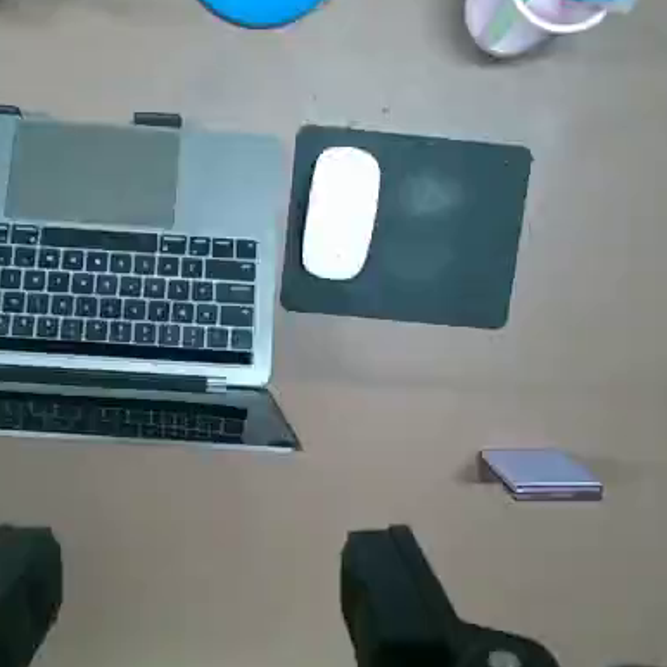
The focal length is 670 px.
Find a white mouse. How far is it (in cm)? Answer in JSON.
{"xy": [346, 171], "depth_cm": 56.2}
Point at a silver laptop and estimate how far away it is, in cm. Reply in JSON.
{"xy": [85, 270], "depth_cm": 53.0}
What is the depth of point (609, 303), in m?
0.607
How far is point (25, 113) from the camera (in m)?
0.572
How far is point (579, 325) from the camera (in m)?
0.610
